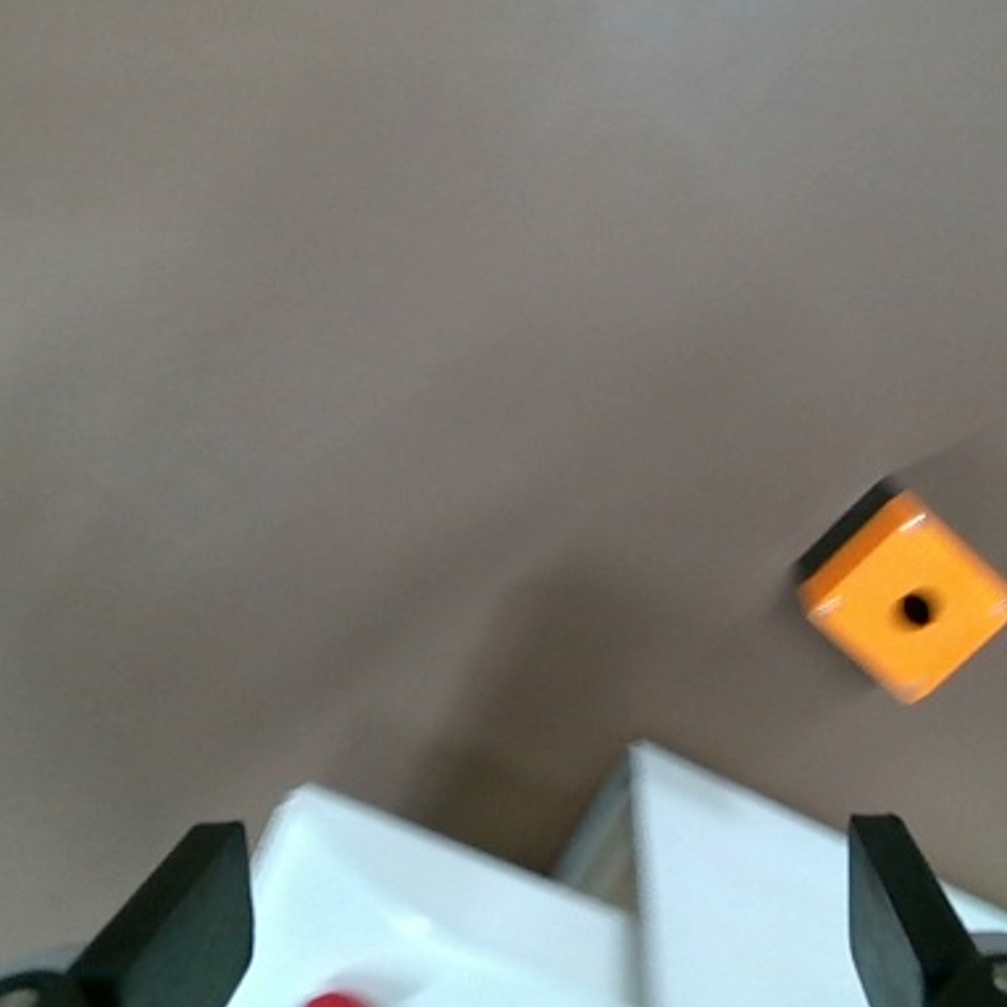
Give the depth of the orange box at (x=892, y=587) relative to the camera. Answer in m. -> About 0.508 metres.
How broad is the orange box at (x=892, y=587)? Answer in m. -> roughly 0.098 metres
